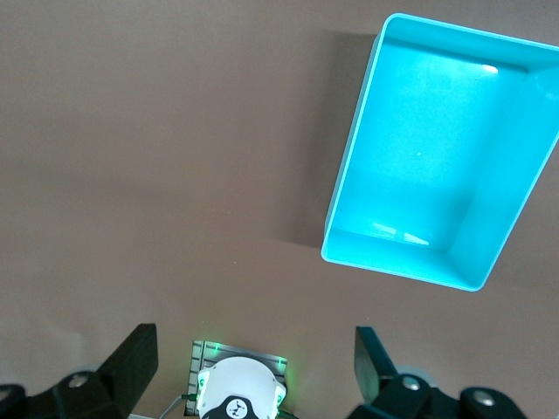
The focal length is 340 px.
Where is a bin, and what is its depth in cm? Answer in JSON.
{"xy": [350, 201], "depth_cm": 55.8}
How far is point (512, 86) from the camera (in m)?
0.476
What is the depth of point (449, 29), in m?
0.374
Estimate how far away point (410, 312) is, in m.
0.631
